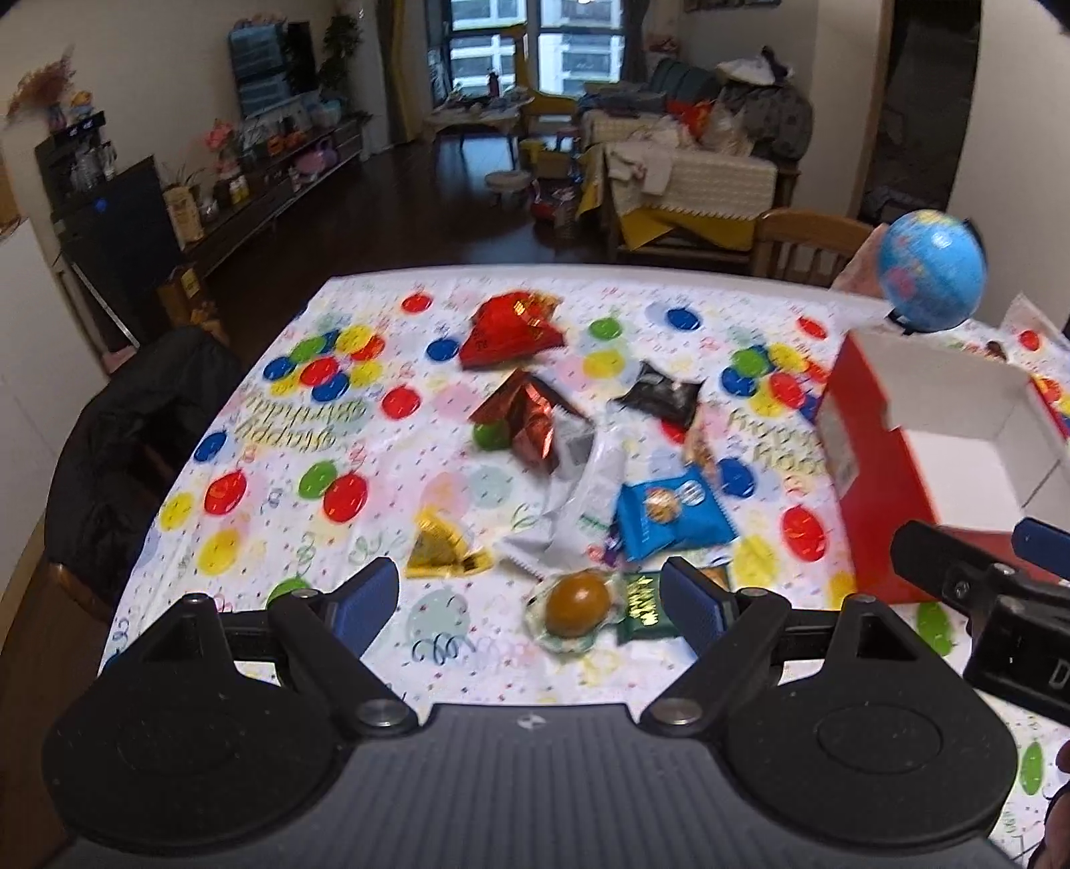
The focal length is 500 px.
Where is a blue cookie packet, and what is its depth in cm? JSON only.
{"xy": [677, 511], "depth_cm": 33.7}
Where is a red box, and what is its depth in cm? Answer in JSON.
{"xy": [937, 436], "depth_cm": 41.0}
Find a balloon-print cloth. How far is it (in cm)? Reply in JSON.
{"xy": [347, 430], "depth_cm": 44.1}
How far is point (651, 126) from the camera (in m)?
1.950
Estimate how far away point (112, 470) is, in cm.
43.6
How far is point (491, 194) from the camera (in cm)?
284.5
